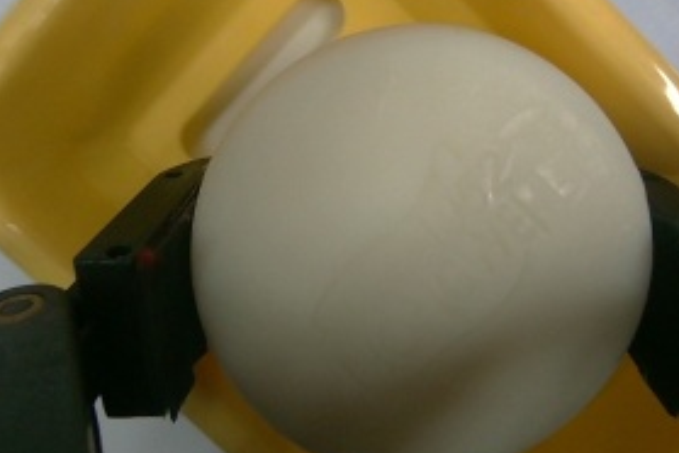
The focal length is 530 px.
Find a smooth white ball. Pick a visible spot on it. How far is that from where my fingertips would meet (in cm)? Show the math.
Where the fingertips would meet: pixel (400, 213), depth ~ 11.4 cm
Smooth white ball: pixel (422, 244), depth ~ 6.8 cm
Ahead = object depth - fingertip depth = 6.8 - 11.4 = -4.6 cm
Right of the fingertips ~ -0.1 cm
Down from the fingertips ~ 0.1 cm
Straight-line distance = sqrt(ahead**2 + right**2 + down**2) = sqrt((-4.6)**2 + (-0.1)**2 + 0.1**2) = 4.6 cm
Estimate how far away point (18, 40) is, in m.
0.084
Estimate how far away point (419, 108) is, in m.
0.069
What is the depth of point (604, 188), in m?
0.071
